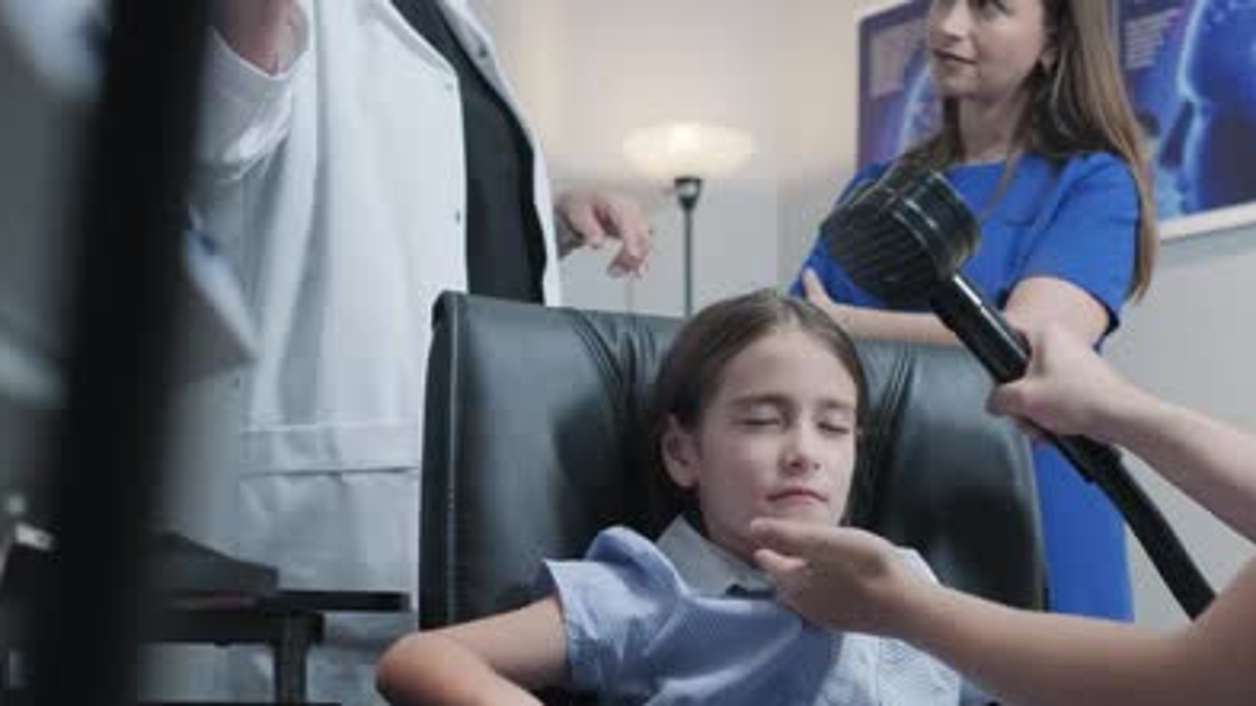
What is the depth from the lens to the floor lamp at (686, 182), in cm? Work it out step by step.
Edges: (629, 134), (694, 309)
Actual size parallel to the image plane: about 35.5 cm
Size in pixels = sqrt((694 - 629)^2 + (309 - 134)^2) = 187 px
Focal length: about 1570 px
Depth = focal length * actual size / size in pixels = 1570 * 35.5 / 187 = 298.0 cm
